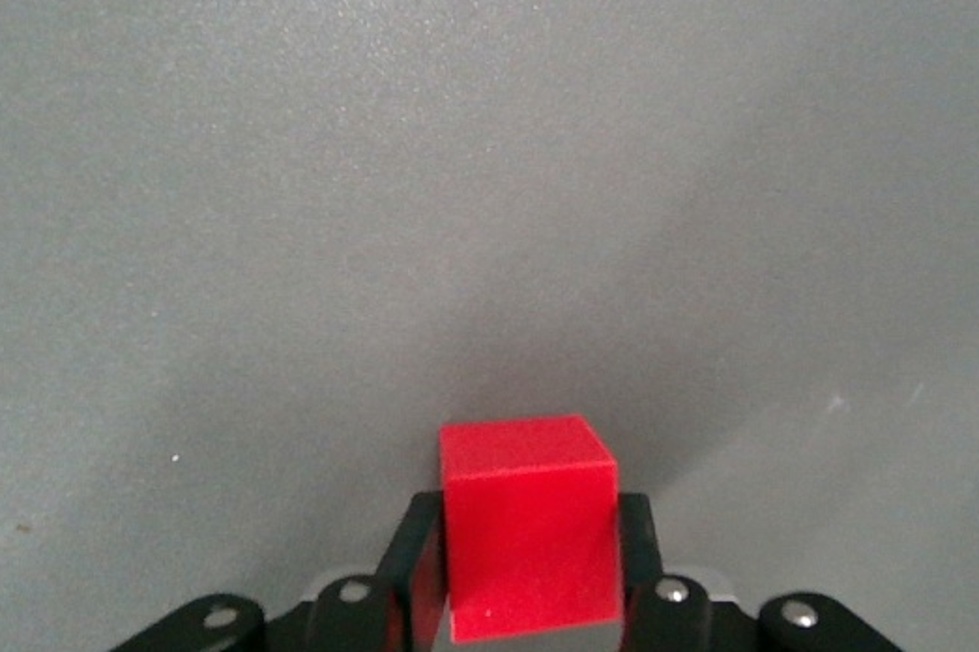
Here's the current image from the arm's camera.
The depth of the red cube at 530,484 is 0.146 m.
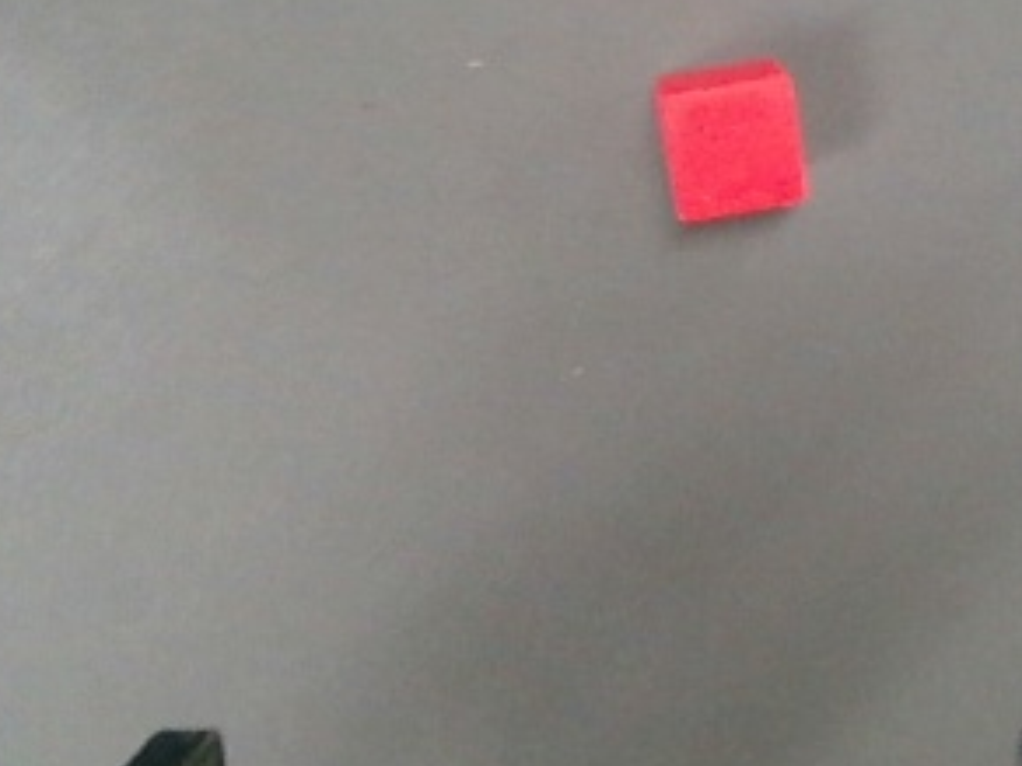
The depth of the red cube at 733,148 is 0.376 m.
